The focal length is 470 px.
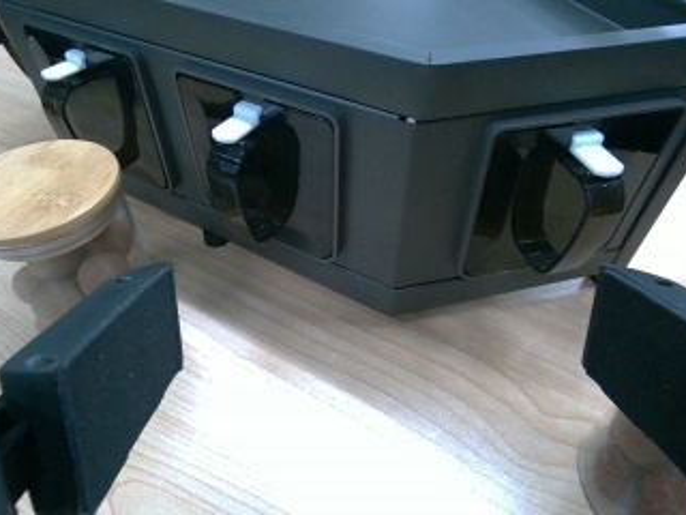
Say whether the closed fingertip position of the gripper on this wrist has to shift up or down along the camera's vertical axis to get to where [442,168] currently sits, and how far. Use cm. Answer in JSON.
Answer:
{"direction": "up", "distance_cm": 3.6}

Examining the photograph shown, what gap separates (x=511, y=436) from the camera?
7.00 inches

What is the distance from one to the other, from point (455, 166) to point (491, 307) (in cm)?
9.2

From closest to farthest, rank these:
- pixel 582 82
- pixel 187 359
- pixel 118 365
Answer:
pixel 118 365
pixel 582 82
pixel 187 359

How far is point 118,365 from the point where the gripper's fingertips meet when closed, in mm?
60

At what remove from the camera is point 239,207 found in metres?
0.17

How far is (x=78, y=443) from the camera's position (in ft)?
0.20

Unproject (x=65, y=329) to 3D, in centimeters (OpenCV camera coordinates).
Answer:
(-4.1, 1.1, 6.8)

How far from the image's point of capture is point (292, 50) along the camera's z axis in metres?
0.15

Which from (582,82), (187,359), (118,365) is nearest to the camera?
(118,365)

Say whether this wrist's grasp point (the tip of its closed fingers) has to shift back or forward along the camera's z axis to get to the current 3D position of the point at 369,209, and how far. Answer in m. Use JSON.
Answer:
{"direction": "forward", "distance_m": 0.060}

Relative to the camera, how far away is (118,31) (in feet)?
0.61

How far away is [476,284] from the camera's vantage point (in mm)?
206

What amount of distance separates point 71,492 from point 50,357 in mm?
18

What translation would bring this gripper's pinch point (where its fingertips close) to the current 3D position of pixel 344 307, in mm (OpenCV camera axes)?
(-8, 17, 110)

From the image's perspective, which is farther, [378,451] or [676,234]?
[676,234]

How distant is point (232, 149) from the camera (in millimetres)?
162

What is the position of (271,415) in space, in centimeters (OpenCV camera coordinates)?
(-2.8, 6.2, 18.3)

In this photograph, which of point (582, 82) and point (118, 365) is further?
point (582, 82)

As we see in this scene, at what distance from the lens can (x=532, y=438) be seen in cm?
17.7

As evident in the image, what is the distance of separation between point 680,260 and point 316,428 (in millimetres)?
212

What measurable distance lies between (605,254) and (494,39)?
107mm

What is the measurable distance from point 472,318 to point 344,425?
0.08 m

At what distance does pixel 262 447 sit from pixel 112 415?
0.375 ft

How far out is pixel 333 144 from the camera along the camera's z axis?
0.16 metres

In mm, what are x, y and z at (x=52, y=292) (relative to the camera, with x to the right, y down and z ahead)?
(-104, 13, 166)
